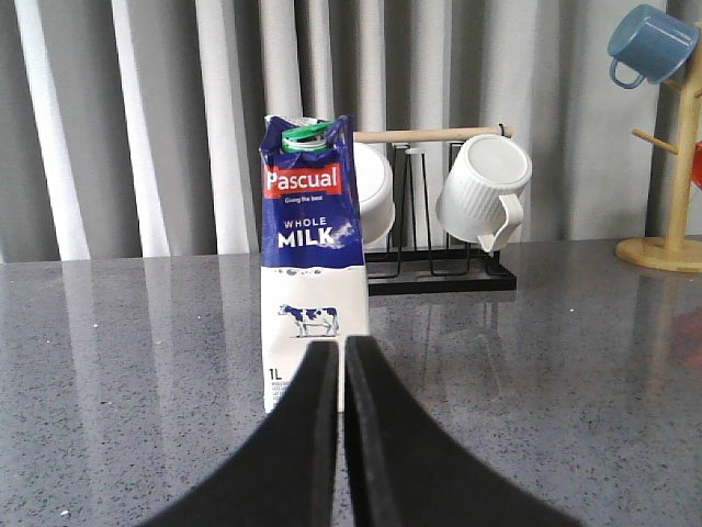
From where the picture was taken, point (303, 103) is about 741 mm away.
Between point (221, 475) and point (316, 237), the lens is nearest to point (221, 475).
distance from point (303, 103) to point (622, 111) is roughly 448 mm
Depth comparison of point (622, 111) and point (75, 401): the farther is point (622, 111).
